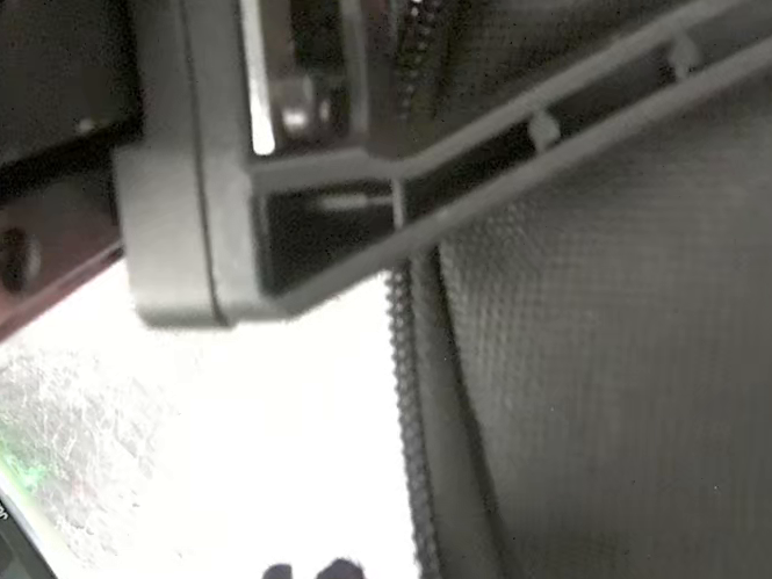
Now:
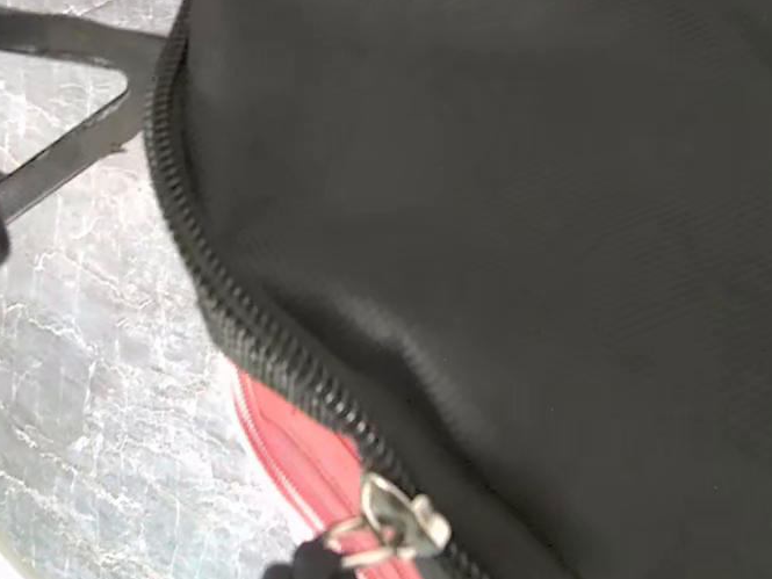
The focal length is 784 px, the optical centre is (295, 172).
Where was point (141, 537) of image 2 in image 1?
out of view
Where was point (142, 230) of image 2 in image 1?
[352, 364]
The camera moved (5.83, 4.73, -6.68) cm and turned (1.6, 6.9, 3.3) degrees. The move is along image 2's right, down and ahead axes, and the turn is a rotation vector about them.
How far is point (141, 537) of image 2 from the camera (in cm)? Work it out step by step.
In image 1: out of view, so can't triangulate
Estimated depth ~ 35.6 cm
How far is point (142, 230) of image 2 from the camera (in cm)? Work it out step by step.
In image 1: (352, 364)
Lens distortion: small, but non-square pixels can throw off triangulation
Estimated depth ~ 34.4 cm
